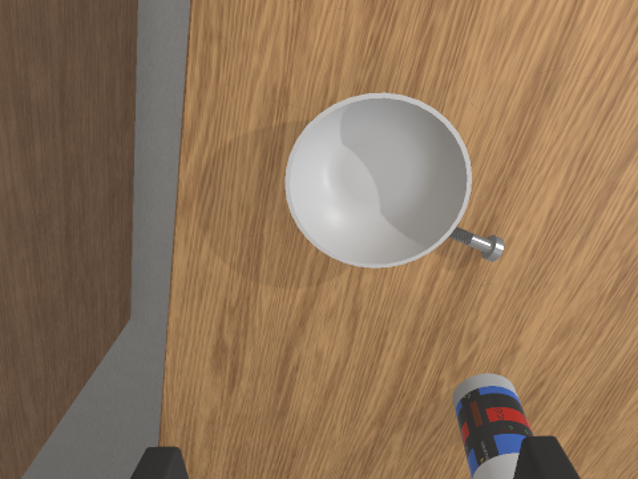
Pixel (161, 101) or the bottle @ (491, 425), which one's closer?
the bottle @ (491, 425)
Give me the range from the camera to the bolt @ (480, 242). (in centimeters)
32.4 centimeters
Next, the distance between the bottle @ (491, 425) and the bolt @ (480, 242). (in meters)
0.151 meters
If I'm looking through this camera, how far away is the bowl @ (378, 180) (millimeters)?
317 millimeters
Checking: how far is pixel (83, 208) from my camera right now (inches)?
33.6 inches
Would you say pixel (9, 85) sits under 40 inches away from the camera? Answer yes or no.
yes
